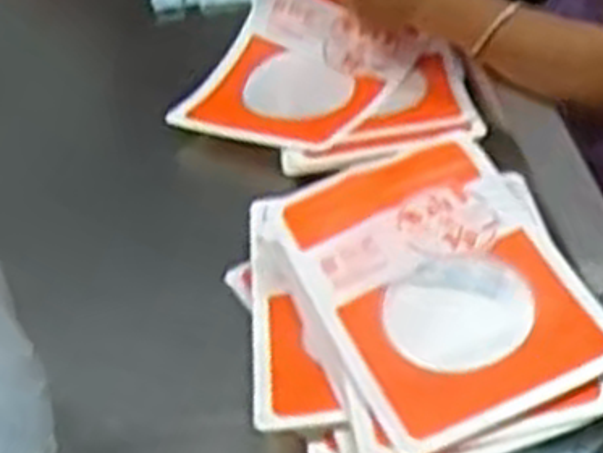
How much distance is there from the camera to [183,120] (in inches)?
41.68

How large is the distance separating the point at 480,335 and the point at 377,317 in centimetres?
7.2

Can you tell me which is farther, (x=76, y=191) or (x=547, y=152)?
(x=76, y=191)

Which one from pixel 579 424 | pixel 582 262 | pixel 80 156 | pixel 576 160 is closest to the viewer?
pixel 579 424

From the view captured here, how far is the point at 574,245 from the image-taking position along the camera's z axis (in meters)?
0.82

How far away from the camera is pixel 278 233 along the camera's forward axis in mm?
861

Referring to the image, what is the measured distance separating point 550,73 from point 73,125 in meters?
0.76

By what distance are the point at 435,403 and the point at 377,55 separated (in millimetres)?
442

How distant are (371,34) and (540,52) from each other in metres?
0.21

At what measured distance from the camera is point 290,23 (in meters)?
1.11

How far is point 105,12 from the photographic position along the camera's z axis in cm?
150.1

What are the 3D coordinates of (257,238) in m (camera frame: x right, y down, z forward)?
(-0.032, 0.009, 0.900)

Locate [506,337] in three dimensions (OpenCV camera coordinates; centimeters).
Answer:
(13.5, 7.3, 76.7)

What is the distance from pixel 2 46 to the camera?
142.2 centimetres

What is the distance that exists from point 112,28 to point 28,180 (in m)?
0.21

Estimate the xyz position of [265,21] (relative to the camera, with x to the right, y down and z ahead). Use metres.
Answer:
(-0.032, -0.190, 1.119)

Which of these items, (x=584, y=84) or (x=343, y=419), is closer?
(x=343, y=419)

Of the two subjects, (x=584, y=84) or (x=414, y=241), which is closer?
(x=414, y=241)

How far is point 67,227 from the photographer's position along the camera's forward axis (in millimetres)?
1567

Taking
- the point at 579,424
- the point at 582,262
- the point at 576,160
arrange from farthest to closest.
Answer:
the point at 576,160, the point at 582,262, the point at 579,424

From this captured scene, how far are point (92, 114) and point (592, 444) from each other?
97.2cm

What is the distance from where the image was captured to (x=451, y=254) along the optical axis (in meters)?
0.81

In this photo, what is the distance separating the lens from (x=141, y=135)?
1595 millimetres
